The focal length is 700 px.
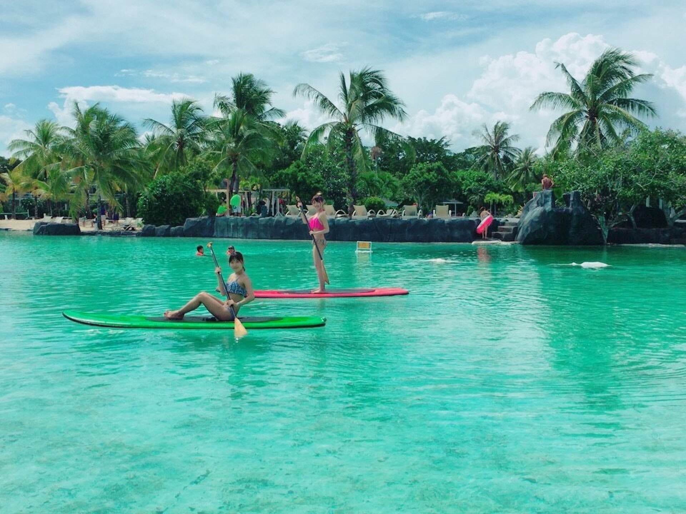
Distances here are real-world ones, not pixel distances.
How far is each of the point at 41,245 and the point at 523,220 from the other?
21.3 metres

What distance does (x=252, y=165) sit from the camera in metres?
38.7

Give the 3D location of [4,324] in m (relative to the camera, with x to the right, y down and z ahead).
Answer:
(-4.70, 0.94, 9.66)

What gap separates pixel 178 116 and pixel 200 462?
40.7m

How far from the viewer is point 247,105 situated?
4056 cm

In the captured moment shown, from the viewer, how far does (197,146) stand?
4412 cm

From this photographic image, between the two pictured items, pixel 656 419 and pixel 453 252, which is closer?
pixel 656 419

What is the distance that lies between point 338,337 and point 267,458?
12.9 ft

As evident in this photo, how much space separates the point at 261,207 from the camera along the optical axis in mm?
39438

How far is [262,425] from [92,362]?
2821 millimetres

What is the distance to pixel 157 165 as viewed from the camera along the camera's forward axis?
47094 mm

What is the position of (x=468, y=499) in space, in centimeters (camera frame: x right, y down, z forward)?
(73, 140, 402)

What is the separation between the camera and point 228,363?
283 inches

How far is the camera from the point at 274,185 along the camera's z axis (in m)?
43.7

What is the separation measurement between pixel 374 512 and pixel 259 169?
1684 inches

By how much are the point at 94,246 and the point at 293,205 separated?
38.9 feet

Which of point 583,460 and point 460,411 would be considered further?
point 460,411

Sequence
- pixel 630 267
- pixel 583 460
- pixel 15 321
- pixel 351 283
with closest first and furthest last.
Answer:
1. pixel 583 460
2. pixel 15 321
3. pixel 351 283
4. pixel 630 267

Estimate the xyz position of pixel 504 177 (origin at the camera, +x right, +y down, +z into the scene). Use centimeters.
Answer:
(1299, -637, 5609)

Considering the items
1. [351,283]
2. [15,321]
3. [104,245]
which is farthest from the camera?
[104,245]

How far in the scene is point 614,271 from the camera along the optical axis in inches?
670

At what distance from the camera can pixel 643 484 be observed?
420 centimetres

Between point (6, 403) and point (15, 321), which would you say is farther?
point (15, 321)
